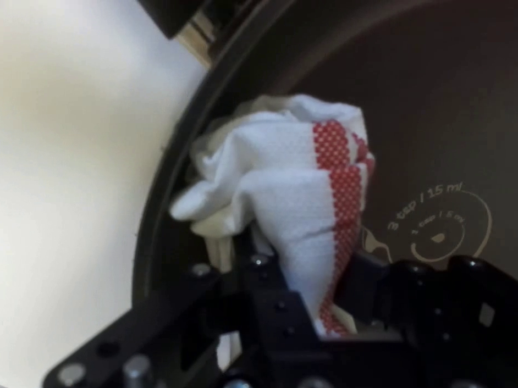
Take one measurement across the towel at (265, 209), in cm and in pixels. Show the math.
Actual size ≈ 6.5 cm
Edge pixels: (175, 199), (359, 221)
Apparent size = √((359 − 175)² + (221 − 199)²) = 185 px
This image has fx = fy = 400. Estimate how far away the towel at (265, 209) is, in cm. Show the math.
Depth = focal length × actual size / apparent size = 400 × 6.5 / 185 = 14.1 cm
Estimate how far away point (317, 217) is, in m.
0.130
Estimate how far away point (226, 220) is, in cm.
14.5
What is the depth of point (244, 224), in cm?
14.5
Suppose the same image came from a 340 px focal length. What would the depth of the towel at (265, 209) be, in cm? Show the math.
Depth = focal length × actual size / apparent size = 340 × 6.5 / 185 = 11.9 cm
